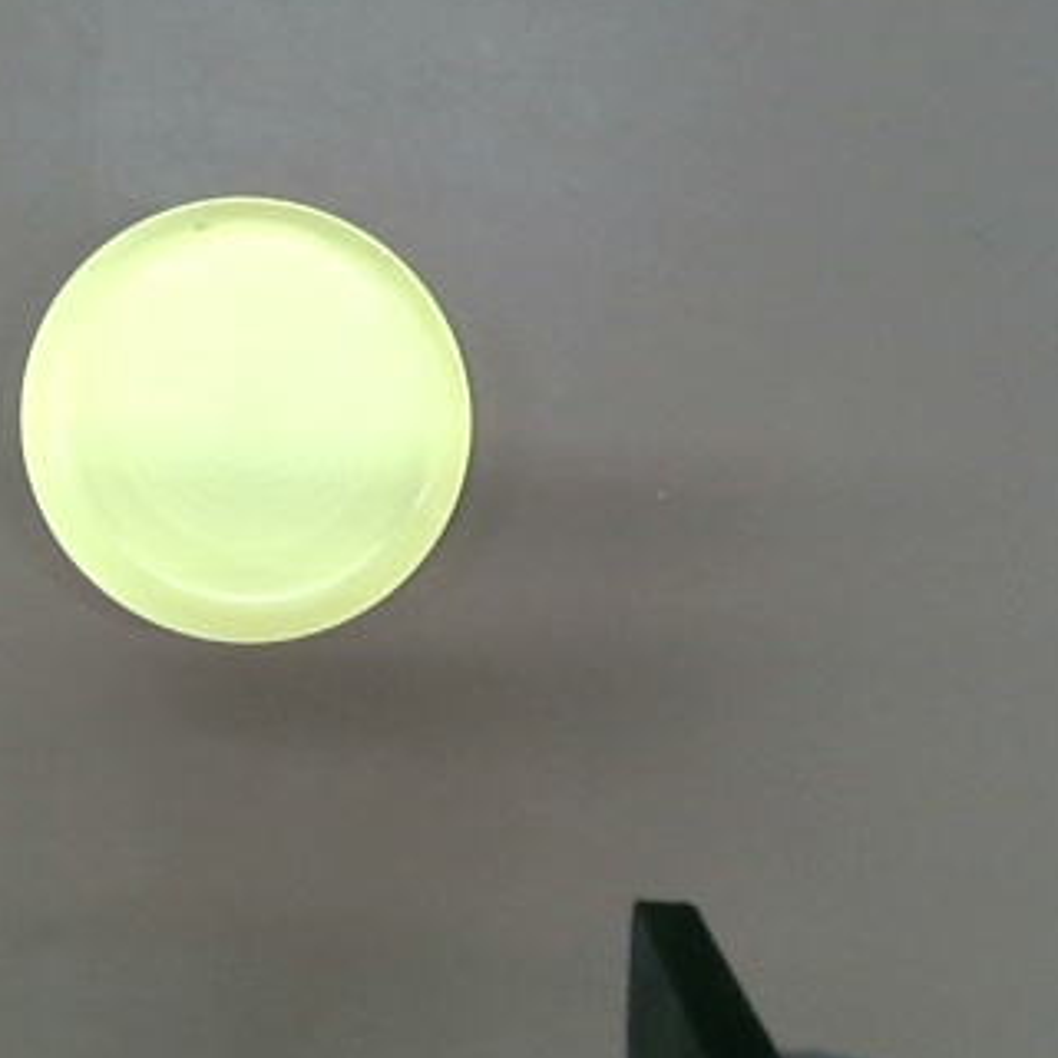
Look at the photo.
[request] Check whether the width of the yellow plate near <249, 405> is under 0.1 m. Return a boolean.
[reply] false
